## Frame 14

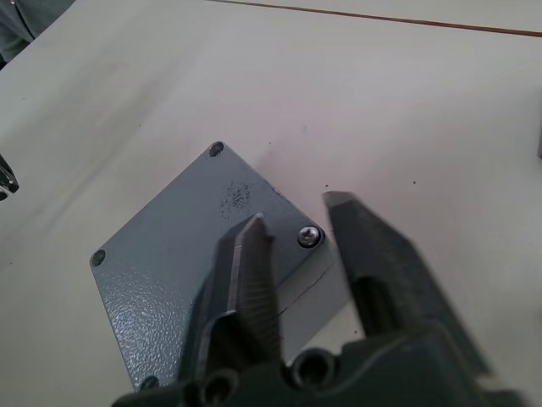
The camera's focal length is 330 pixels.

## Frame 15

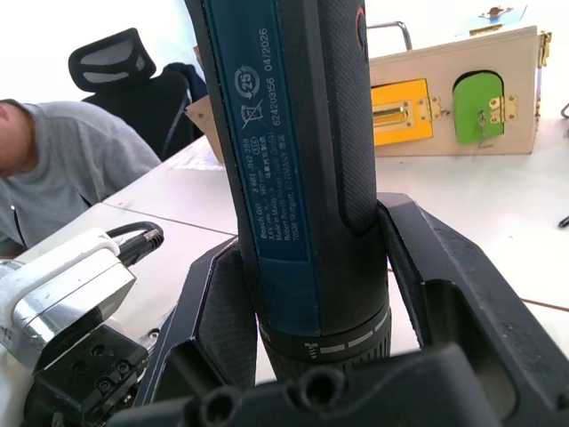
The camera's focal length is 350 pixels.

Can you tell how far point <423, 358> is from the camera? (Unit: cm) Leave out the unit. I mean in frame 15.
4.4

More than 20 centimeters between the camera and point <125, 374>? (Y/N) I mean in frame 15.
N

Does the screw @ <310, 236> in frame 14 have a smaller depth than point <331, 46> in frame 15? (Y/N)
N

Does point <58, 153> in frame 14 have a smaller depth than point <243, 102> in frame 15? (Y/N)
N

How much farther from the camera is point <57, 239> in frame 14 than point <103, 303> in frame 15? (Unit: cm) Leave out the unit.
10.5

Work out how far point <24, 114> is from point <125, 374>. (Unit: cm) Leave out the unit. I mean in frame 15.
92.2

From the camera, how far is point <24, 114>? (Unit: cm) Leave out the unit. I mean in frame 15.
81.3

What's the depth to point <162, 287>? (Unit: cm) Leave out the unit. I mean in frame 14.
10.7

